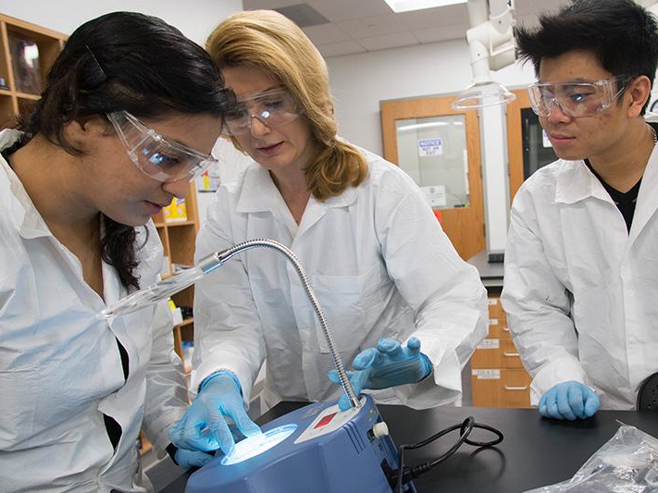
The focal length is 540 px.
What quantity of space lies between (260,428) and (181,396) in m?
0.42

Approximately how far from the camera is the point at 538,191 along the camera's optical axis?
1.49 metres

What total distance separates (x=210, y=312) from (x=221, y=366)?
24 cm

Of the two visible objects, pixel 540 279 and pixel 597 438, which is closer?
pixel 597 438

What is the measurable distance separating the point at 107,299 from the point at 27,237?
23 cm

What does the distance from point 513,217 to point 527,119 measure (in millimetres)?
4247

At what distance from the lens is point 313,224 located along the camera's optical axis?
139 cm

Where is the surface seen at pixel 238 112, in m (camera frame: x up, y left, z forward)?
(0.28, 0.19, 1.16)

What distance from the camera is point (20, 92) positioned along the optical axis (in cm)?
267

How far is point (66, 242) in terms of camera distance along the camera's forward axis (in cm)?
109

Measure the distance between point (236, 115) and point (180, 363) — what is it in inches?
26.0

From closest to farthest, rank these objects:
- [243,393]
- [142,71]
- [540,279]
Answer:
[142,71] < [243,393] < [540,279]

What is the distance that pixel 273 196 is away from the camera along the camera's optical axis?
1.46 metres

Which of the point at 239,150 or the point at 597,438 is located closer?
the point at 597,438

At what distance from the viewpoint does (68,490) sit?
100 cm

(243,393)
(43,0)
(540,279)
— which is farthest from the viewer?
(43,0)

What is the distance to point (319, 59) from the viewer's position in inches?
52.3

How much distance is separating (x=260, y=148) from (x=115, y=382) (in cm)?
60

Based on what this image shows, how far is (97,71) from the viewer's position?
2.85 ft

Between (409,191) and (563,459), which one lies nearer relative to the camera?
(563,459)

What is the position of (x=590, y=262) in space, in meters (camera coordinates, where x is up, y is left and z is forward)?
(-0.04, -0.67, 1.37)

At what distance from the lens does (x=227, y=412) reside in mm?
1058

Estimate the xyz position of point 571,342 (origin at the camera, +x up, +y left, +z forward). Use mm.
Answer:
(-260, -655, 1442)
